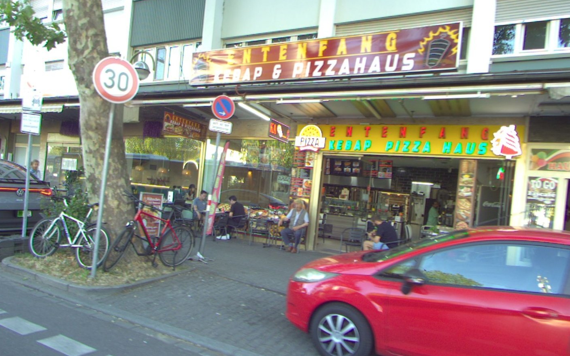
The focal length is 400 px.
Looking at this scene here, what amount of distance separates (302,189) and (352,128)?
1954 millimetres

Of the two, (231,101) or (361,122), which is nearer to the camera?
(231,101)

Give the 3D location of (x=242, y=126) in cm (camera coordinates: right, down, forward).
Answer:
(-125, -143, 1149)

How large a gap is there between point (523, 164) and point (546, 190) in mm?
638

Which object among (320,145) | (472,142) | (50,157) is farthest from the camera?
(50,157)

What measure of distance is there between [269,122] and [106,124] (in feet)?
20.3

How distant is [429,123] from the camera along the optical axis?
9.26m

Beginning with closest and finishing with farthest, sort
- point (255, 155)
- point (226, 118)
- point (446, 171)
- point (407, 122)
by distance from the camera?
1. point (226, 118)
2. point (407, 122)
3. point (255, 155)
4. point (446, 171)

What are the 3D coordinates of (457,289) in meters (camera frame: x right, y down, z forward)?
(1.45, 0.91, 3.44)

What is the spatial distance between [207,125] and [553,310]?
1025cm

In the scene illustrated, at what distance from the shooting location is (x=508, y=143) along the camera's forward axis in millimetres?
8487

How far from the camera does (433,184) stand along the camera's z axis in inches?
599

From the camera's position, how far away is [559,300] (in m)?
3.16

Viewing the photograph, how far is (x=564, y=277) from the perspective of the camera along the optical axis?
338cm

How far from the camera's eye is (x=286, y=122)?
10.8 m

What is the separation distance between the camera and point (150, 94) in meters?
10.0

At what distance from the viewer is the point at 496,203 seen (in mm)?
10111

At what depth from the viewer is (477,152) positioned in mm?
8714

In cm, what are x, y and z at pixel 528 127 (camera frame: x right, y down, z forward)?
(485, -96, 843)

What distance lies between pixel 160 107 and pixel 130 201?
5.60 meters

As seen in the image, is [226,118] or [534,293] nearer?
[534,293]

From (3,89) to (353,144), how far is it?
53.2 ft
